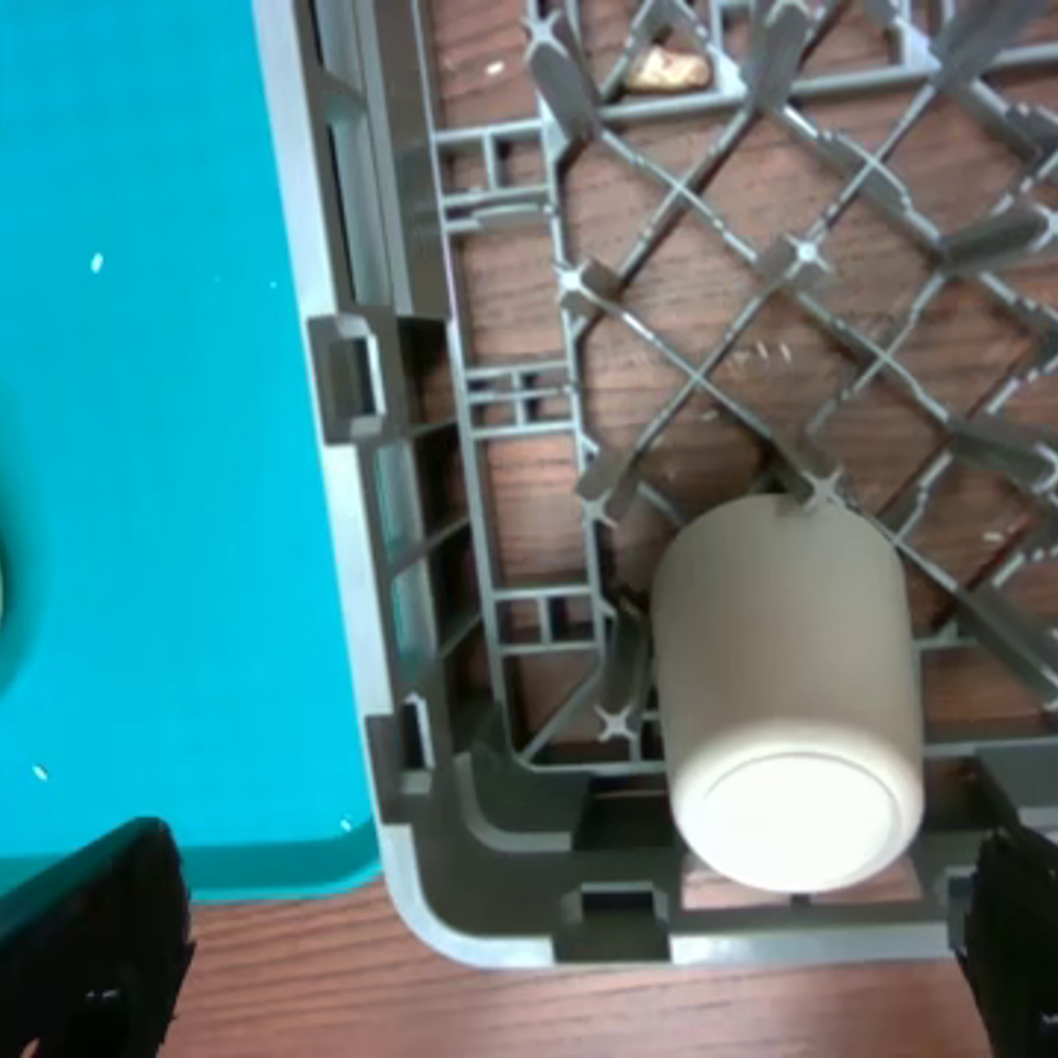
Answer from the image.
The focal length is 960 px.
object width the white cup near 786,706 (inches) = 2.4
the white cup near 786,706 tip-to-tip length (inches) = 3.9
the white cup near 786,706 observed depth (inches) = 8.2
